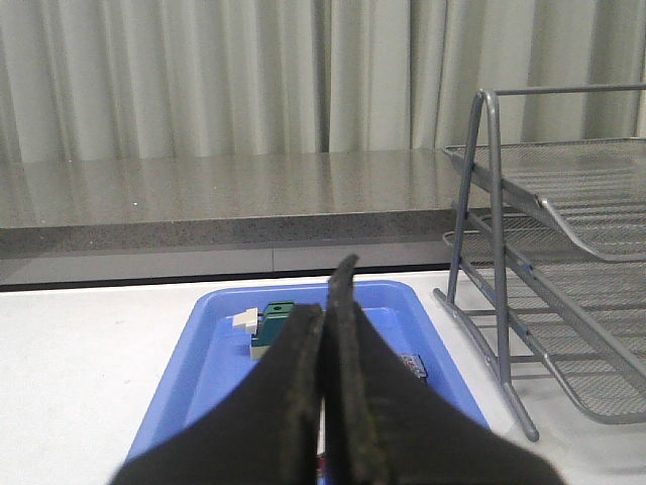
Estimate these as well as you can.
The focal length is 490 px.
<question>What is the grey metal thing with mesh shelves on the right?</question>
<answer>A wire mesh rack</answer>
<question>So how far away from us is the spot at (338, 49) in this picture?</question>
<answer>1.214 m.</answer>
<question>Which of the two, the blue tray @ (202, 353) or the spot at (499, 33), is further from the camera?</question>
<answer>The spot at (499, 33).</answer>
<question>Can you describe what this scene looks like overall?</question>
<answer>A blue tray holding a few small items, including a green and white one, sits on a white surface, partly hidden by a dark, blurry shape in front. A grey metal mesh rack stands to the right. Behind them are a grey-brown ledge and pale vertical curtains or blinds.</answer>
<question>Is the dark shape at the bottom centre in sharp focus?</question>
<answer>No, it's mostly blurry</answer>
